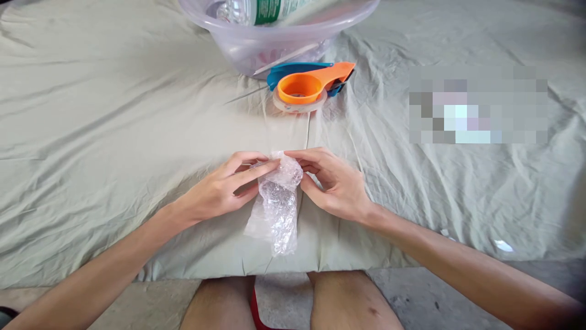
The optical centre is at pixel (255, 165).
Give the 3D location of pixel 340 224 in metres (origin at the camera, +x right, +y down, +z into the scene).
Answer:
(0.135, 0.124, 0.230)

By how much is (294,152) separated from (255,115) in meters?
0.17

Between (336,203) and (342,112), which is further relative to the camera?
(342,112)

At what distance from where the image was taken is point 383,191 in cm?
24.8

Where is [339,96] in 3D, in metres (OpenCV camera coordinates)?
(0.178, -0.196, 0.309)

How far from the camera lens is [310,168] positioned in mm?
218

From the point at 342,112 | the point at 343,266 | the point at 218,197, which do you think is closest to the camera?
the point at 218,197

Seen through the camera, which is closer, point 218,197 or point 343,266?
point 218,197

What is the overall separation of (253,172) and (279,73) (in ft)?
0.91

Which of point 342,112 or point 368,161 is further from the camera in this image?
point 342,112

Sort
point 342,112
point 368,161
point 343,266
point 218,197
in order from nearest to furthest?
1. point 218,197
2. point 343,266
3. point 368,161
4. point 342,112

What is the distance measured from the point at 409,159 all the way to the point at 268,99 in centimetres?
31.1

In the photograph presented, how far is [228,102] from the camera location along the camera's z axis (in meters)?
0.32

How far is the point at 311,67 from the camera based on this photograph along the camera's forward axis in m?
0.27

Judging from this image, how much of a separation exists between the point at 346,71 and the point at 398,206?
1.054 feet

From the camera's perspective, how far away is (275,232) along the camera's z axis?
155 millimetres

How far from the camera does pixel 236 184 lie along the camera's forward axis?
6.81 inches

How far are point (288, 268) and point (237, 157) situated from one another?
0.23 metres

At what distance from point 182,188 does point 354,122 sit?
1.215 feet

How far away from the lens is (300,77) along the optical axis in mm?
266

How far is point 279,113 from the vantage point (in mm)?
300

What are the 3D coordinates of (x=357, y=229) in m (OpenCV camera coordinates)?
(0.160, 0.134, 0.230)

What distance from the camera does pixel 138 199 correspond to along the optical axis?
25.3 centimetres
